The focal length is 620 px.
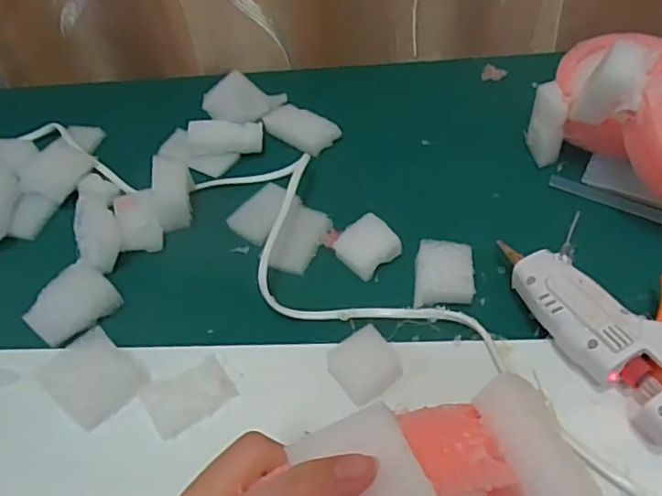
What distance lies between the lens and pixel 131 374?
13.15 inches

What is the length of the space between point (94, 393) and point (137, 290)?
7.9 centimetres

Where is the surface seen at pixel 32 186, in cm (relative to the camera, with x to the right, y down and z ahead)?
(-20.5, -4.3, 43.9)

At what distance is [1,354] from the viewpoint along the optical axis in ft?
1.170

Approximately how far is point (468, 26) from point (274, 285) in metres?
0.370

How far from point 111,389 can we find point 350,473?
0.682 feet

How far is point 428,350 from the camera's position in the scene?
0.325 m

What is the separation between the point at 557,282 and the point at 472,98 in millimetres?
208

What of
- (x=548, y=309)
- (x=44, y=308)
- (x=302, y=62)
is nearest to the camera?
(x=548, y=309)

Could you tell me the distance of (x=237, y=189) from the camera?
43.5cm

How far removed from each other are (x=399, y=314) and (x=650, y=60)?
0.201 metres

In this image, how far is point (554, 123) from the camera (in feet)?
1.308

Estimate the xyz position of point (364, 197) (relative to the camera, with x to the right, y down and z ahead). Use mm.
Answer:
(23, -34, 417)

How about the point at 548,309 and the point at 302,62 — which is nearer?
the point at 548,309

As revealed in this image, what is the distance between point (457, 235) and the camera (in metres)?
0.390

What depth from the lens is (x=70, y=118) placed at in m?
0.502

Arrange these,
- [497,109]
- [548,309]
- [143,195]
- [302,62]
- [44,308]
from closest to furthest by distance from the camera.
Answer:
[548,309]
[44,308]
[143,195]
[497,109]
[302,62]

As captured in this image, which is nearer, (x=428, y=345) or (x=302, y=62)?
(x=428, y=345)

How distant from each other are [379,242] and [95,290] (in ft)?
0.551

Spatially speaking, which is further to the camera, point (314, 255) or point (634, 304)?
point (314, 255)

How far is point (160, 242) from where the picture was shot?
40.6 centimetres

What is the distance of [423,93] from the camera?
0.485 meters

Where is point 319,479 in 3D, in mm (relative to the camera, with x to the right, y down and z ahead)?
(-3, 58, 154)
